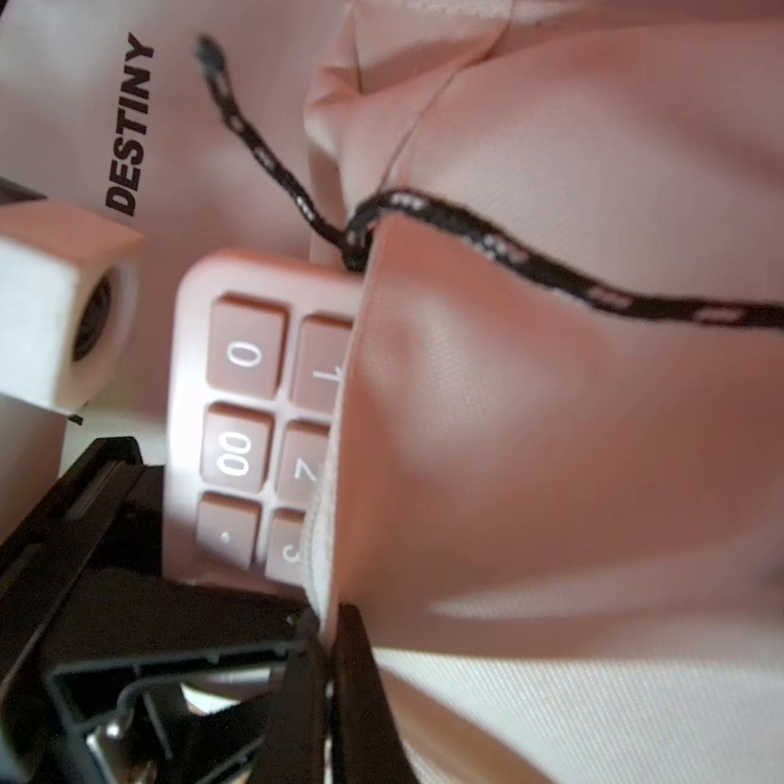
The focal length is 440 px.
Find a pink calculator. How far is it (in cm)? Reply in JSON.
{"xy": [263, 311], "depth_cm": 8.8}
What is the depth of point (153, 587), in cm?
10.2
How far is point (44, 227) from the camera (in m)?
0.076
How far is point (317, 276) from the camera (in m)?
0.087
